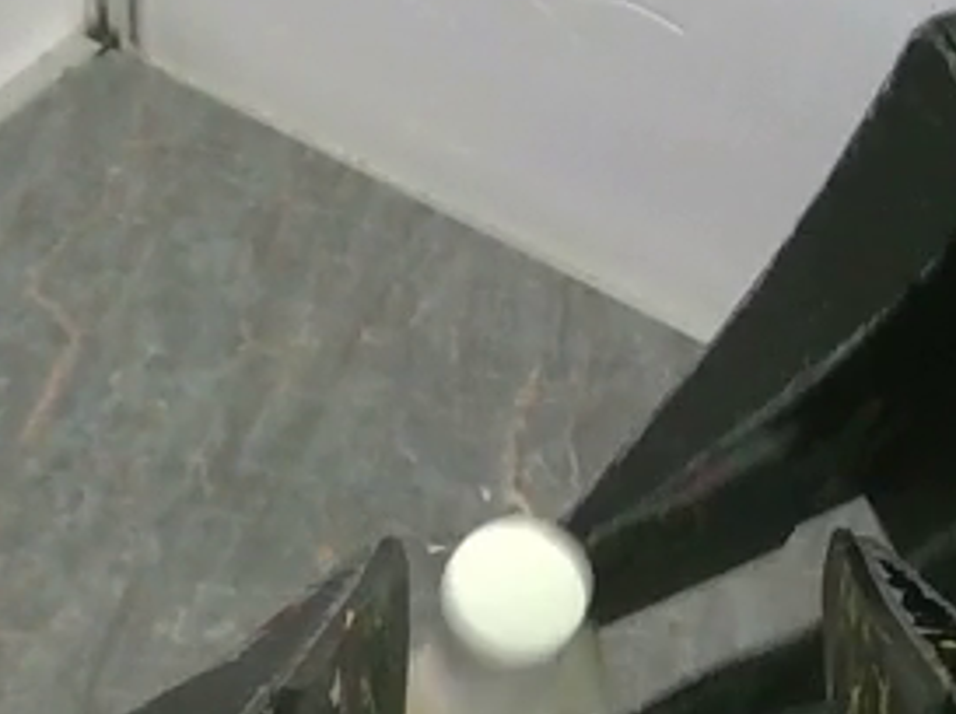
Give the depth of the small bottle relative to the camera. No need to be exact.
15 cm.
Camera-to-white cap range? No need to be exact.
15 cm.
